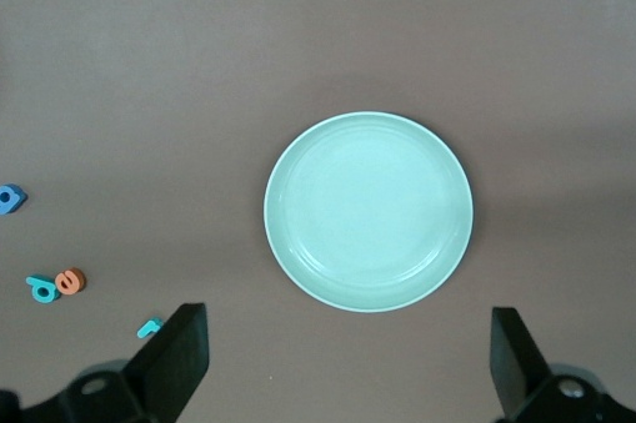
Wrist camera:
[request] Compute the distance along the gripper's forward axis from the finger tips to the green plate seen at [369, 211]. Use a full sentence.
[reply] Along where the gripper points, the separation between its tips and the green plate seen at [369, 211] is 12.3 inches.
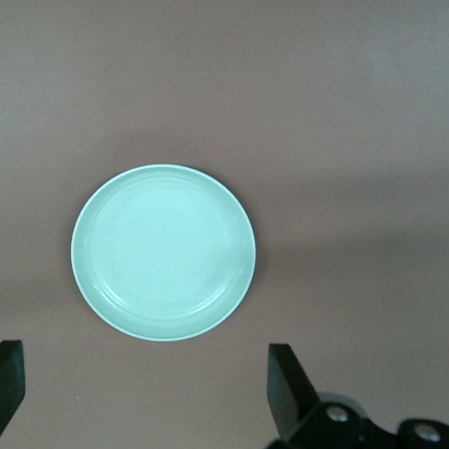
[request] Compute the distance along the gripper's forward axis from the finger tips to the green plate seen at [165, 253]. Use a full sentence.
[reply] Along where the gripper points, the separation between its tips and the green plate seen at [165, 253] is 12.0 inches.
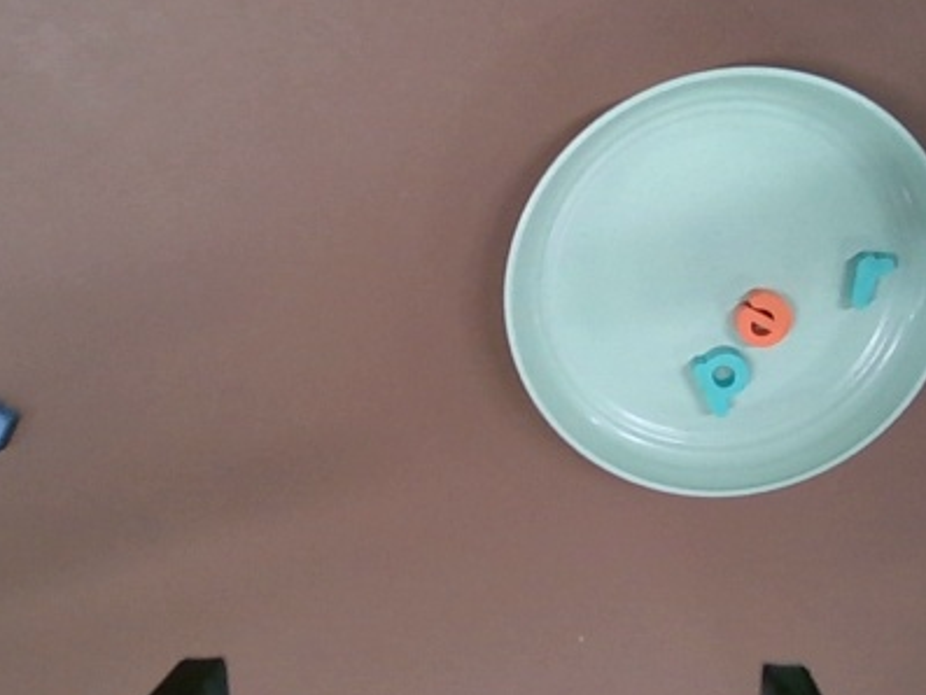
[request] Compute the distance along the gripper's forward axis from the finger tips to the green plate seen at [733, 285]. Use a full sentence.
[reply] Along where the gripper points, the separation between its tips and the green plate seen at [733, 285] is 10.1 inches.
